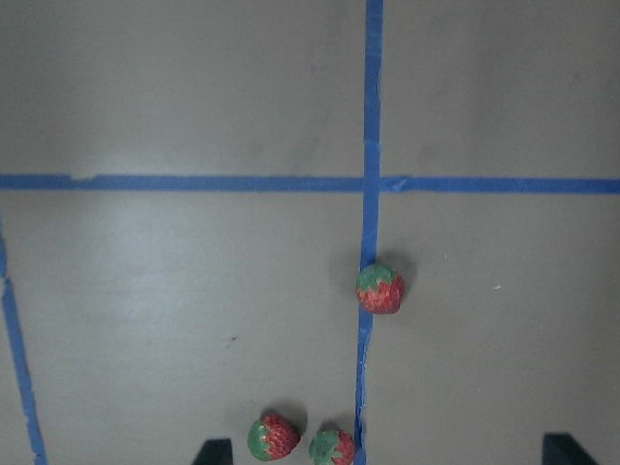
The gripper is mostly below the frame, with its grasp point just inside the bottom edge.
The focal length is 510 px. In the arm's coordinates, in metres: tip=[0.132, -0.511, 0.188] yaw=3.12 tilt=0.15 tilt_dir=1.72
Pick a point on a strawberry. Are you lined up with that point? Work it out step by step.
Strawberry: at (379, 283)
Going straight down, the gripper lands at: (360, 289)
Error right in the image ≈ 0.012 m
Error up in the image ≈ 0.003 m
Image right, in the arm's axes = (cos(yaw), sin(yaw)) = (cos(3.12), sin(3.12)) = (-1.000, 0.022)
Image up, in the arm's axes = (-sin(yaw), cos(yaw)) = (-0.022, -1.000)
Move = error right · image right + error up · image up = 0.012 · (-1.000, 0.022) + 0.003 · (-0.022, -1.000) = (-0.012, -0.003) m
Target = tip + move = (0.132, -0.511) + (-0.012, -0.003) = (0.120, -0.514) m
Distance to move = √((-0.012)² + (-0.003)²) = 0.012 m
Lined up (within 0.02 m)? 0.012 < 0.02, so yes
